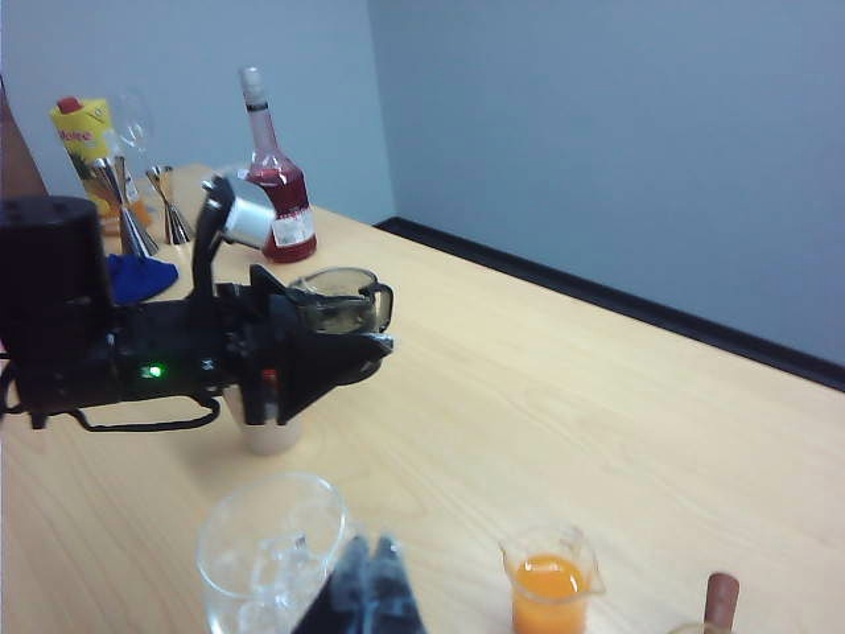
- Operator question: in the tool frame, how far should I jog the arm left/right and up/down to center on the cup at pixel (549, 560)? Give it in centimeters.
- Go 8.8 centimeters right and 28.2 centimeters down.
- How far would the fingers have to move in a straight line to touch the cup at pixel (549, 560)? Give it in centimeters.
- Around 36.1 centimeters, I'd say.
